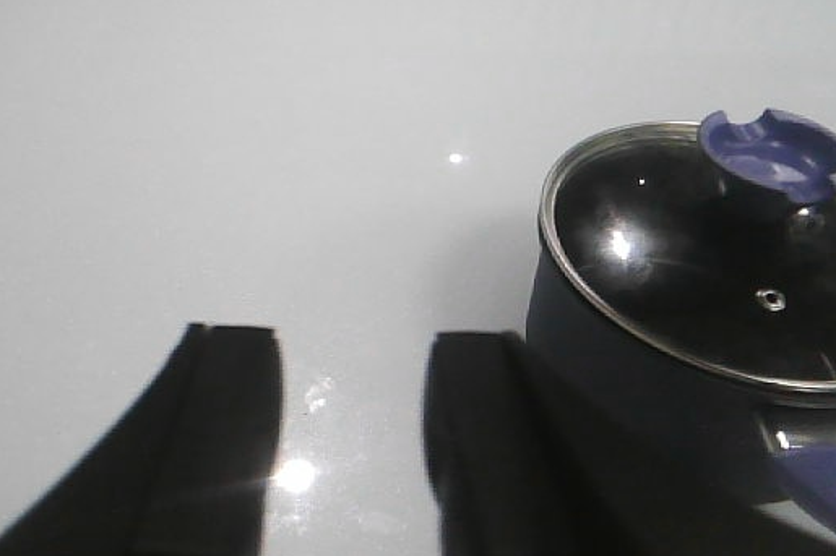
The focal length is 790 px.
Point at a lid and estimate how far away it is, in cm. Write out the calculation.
Position in the image: (728, 247)
Opposite edges: (709, 117), (709, 368)
Apparent size = 368 − 117 = 251 px
True size ≈ 10.6 cm
Distance = focal length × true size / apparent size = 790 × 10.6 / 251 = 33.4 cm
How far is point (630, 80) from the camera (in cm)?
63.3
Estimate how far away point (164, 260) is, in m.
0.47
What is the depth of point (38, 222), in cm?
49.1
